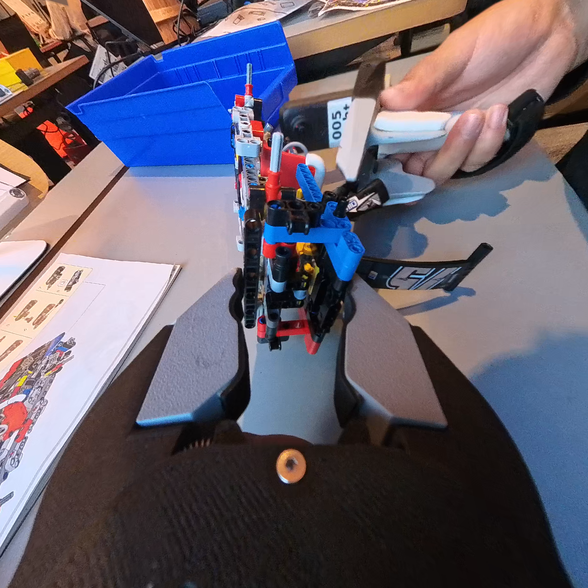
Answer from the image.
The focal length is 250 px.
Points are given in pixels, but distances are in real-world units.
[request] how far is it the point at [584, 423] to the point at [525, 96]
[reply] Estimated: 8.2 in.
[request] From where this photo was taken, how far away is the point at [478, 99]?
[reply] About 7.4 in.
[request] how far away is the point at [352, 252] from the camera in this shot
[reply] About 4.0 in.
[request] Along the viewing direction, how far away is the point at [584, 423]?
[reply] The point at [584, 423] sits about 5.0 in away.
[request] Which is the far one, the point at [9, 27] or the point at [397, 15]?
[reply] The more distant is the point at [9, 27].
